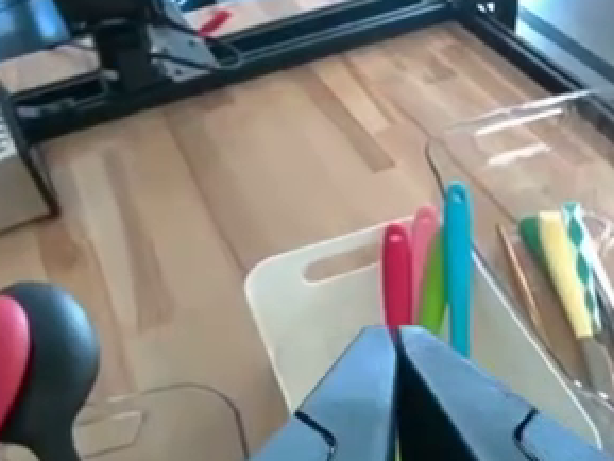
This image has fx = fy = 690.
From the surface at (534, 419) to the surface at (205, 451) it is 38.5 cm.
For the surface at (279, 190) versus the surface at (336, 30), the deeper object is the surface at (336, 30).
Judging by eye, the surface at (349, 43) is 76.9 cm from the camera.
Relative to the surface at (534, 419), the surface at (205, 451) is further back by 35.7 cm.
